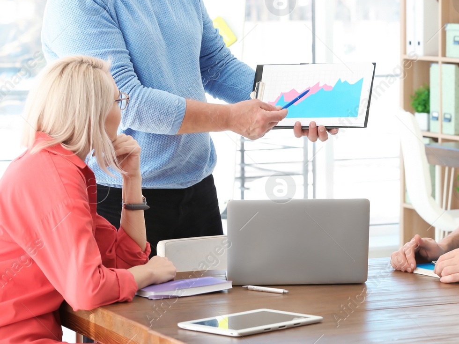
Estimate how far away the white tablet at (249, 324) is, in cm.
455.7
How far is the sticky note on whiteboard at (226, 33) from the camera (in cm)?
885.1
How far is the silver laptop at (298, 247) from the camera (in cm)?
491.2
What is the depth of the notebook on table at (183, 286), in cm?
486.6
